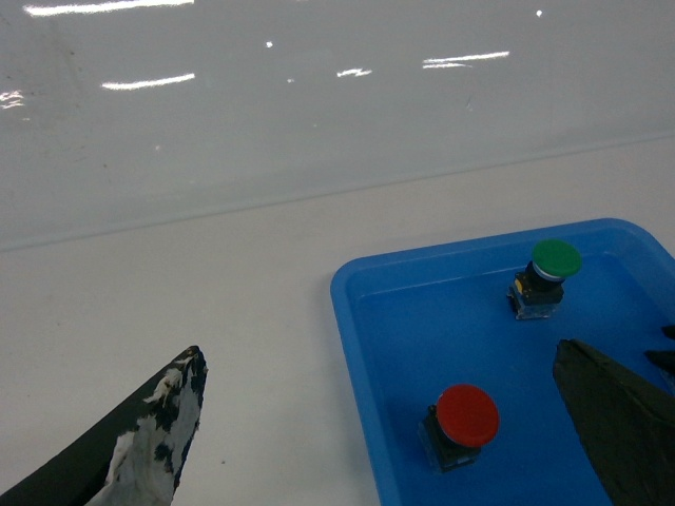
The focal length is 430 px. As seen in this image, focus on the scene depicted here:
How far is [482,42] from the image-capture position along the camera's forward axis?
1.613 ft

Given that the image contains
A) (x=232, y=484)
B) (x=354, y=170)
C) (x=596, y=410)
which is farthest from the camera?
(x=354, y=170)

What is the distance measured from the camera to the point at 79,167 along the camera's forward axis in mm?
452

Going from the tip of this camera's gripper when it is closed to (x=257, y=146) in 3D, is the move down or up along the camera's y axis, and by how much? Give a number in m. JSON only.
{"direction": "up", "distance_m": 0.158}

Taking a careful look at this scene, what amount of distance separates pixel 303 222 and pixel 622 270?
0.34m

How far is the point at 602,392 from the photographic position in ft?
0.28

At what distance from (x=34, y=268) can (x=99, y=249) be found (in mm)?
65

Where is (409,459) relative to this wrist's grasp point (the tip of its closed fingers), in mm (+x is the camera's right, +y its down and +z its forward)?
(37, 123, 216)

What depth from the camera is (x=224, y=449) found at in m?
0.33

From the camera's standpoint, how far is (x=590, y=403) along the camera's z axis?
0.09 meters

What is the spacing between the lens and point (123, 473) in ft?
0.22

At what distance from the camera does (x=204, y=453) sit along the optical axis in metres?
0.33

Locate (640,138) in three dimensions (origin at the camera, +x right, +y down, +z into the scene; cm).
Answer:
(41.6, -18.0, 60.3)

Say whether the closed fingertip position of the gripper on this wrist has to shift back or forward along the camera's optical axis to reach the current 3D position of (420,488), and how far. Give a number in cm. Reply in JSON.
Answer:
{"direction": "forward", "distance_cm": 20.3}

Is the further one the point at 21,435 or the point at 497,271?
the point at 497,271

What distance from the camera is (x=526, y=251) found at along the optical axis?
0.43m

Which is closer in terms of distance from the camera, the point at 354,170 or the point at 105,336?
the point at 105,336

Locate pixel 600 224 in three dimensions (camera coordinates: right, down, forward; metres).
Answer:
(0.261, -0.042, 0.439)

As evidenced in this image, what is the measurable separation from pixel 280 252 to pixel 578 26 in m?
0.45

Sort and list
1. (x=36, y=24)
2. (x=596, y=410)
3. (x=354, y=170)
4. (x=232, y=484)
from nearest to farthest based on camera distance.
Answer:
(x=596, y=410) < (x=232, y=484) < (x=36, y=24) < (x=354, y=170)

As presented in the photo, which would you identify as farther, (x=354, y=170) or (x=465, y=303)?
(x=354, y=170)

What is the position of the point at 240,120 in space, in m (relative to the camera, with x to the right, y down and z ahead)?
(-0.118, -0.159, 0.467)

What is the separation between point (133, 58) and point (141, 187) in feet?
0.44

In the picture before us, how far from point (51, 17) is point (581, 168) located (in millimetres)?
604

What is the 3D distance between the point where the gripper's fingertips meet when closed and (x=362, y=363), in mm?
244

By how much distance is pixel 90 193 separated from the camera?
46.9cm

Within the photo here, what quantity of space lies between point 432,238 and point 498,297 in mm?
97
